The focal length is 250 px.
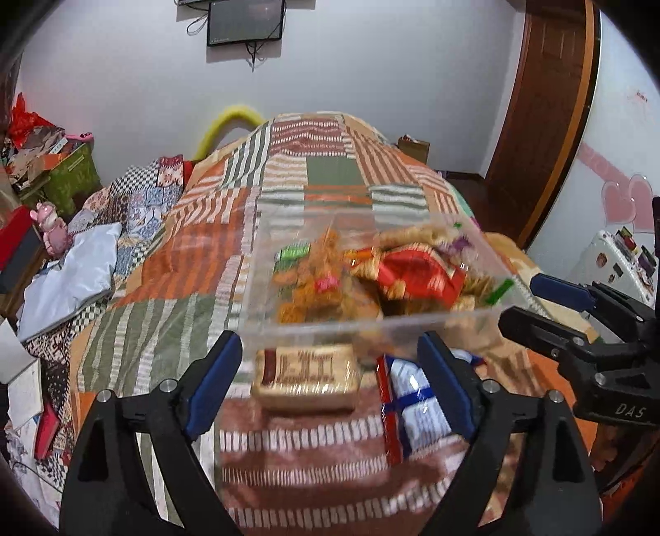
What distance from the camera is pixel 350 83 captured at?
4.123 ft

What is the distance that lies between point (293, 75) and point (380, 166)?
112.3cm

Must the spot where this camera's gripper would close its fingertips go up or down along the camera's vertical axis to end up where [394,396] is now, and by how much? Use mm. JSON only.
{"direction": "down", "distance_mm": 65}

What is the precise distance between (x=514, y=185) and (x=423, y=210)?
6.360 feet

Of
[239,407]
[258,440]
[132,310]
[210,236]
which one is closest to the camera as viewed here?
[258,440]

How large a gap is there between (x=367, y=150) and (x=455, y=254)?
438 mm

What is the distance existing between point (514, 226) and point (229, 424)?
86.24 inches

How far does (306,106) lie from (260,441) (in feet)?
5.248

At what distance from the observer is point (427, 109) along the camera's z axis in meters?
1.494

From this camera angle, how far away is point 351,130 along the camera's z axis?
0.620m

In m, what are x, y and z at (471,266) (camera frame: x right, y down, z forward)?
(0.143, 0.000, 0.230)

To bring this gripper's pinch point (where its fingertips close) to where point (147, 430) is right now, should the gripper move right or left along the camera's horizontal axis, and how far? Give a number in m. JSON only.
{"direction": "left", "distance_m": 0.058}

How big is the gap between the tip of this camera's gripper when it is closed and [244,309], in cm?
7.2

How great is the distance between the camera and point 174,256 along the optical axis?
0.327 meters

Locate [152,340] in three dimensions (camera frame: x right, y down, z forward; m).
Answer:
(-0.183, 0.076, 0.206)

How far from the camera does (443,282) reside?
0.185m

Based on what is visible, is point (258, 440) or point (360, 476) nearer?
point (360, 476)

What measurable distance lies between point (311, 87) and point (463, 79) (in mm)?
1183

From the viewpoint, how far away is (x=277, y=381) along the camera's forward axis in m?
0.155

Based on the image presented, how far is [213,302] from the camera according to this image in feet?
0.843

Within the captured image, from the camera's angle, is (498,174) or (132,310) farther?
(498,174)

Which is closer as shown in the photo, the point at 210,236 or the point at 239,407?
the point at 239,407

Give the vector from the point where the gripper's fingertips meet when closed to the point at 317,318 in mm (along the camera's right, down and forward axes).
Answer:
(-10, 6, 66)

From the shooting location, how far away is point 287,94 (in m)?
1.222

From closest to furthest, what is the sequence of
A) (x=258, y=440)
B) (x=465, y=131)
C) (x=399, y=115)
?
(x=258, y=440) < (x=399, y=115) < (x=465, y=131)

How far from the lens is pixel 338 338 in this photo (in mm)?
175

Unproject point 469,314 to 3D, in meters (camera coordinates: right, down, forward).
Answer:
(0.111, 0.039, 0.179)
